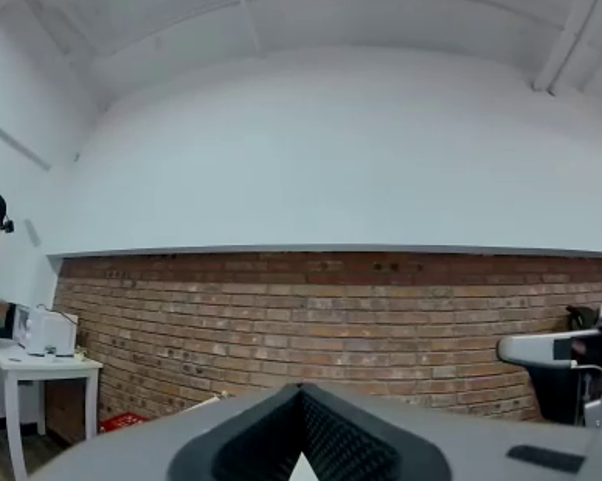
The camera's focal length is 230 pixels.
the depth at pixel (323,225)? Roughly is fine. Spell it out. Ninety-eight centimetres.
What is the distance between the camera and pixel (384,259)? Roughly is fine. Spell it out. One hundred three centimetres.
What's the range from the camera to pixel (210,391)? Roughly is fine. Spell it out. Ninety centimetres.
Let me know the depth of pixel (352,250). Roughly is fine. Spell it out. One hundred centimetres.
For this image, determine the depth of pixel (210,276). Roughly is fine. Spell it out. One hundred twelve centimetres.
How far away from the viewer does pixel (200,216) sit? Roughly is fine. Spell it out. One hundred ten centimetres.
